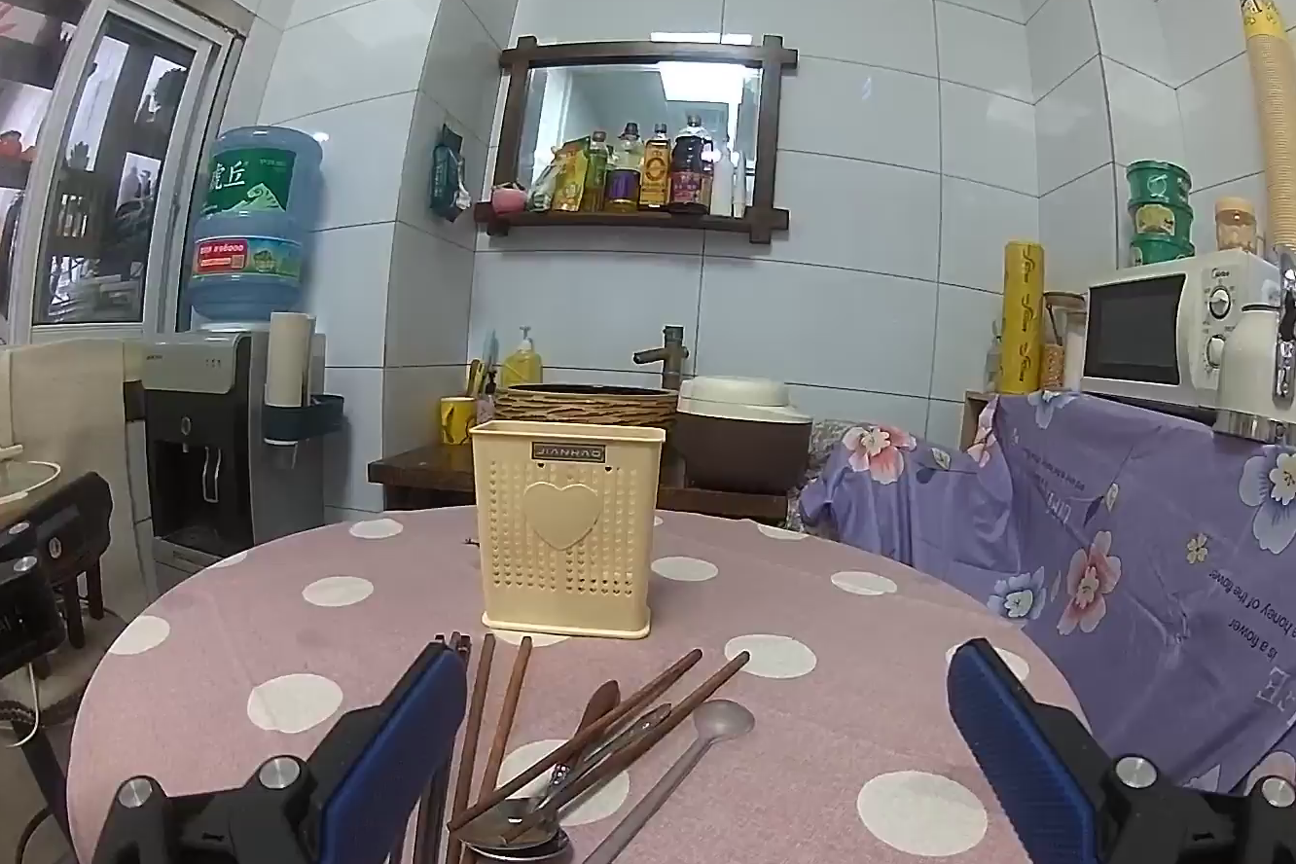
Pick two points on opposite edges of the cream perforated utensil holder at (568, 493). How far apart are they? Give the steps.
Actual size ≈ 13.1 cm
Opposite edges: (478, 523), (651, 533)
Size in the image = √((651 - 478)² + (533 - 523)²) = 173 px
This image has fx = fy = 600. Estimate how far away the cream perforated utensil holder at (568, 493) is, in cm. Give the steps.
Distance = focal length × actual size / size in the image = 600 × 13.1 / 173 = 45.4 cm
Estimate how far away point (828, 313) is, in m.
1.398
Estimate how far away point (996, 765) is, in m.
0.084
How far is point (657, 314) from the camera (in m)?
1.412
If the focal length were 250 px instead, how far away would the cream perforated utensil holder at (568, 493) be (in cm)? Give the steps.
Distance = focal length × actual size / size in the image = 250 × 13.1 / 173 = 18.9 cm
